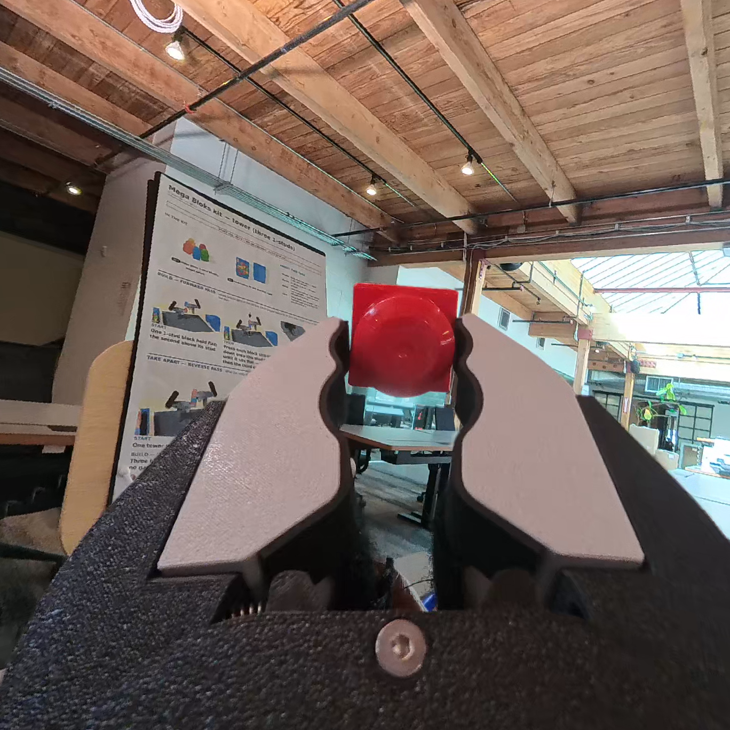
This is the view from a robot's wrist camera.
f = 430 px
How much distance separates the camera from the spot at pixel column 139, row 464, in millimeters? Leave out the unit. 482
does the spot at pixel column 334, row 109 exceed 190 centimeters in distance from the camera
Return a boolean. True
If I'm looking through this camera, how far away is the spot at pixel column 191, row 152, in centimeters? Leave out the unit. 454.8
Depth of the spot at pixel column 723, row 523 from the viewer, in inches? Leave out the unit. 69.9
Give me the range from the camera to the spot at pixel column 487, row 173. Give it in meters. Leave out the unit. 4.259
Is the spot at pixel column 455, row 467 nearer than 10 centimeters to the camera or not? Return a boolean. True
